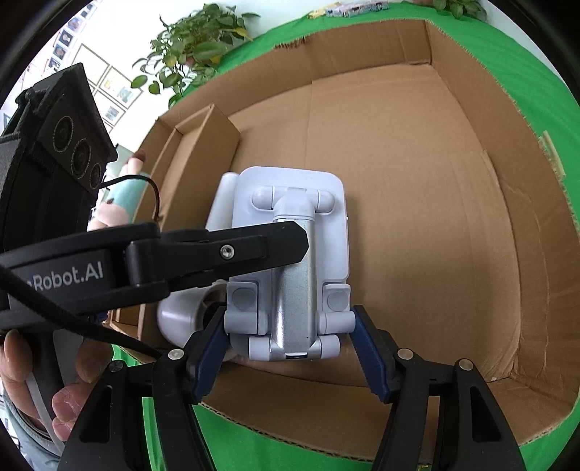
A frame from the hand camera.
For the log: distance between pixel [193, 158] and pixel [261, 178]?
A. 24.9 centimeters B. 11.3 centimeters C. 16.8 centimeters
B. 11.3 centimeters

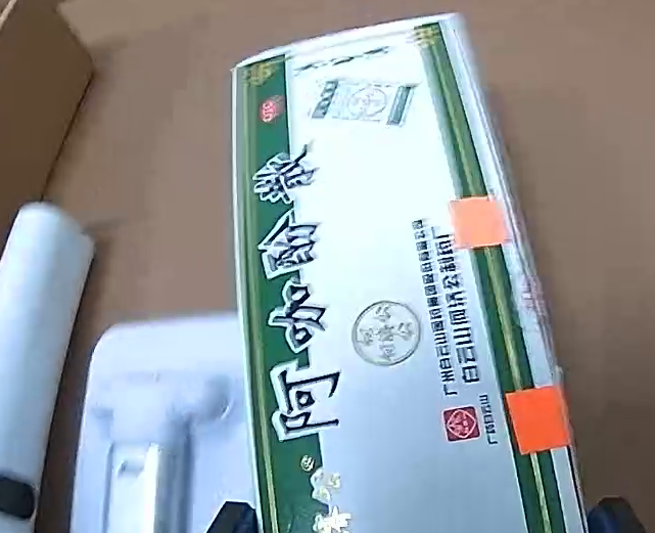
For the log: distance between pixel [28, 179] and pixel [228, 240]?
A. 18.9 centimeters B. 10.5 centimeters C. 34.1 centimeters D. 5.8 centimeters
B. 10.5 centimeters

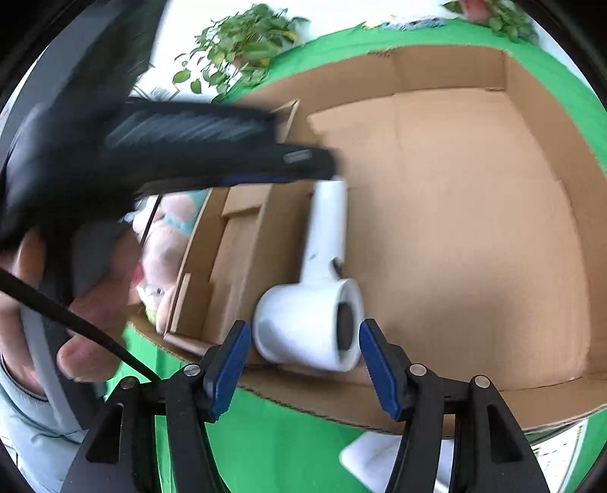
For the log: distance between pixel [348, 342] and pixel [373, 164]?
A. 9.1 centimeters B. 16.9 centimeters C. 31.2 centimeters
B. 16.9 centimeters

